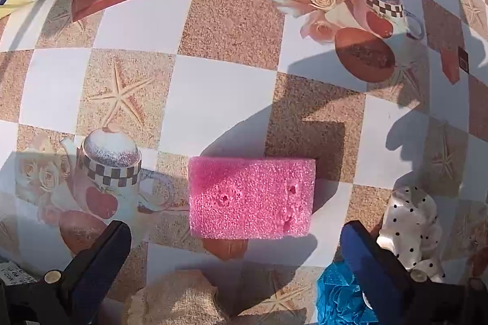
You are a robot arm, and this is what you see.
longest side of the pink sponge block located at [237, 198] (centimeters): 6.9
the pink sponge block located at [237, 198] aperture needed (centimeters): 4.5
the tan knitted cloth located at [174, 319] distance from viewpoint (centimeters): 11.8
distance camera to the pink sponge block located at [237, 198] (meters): 0.134
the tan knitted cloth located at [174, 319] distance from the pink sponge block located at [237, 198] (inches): 3.2
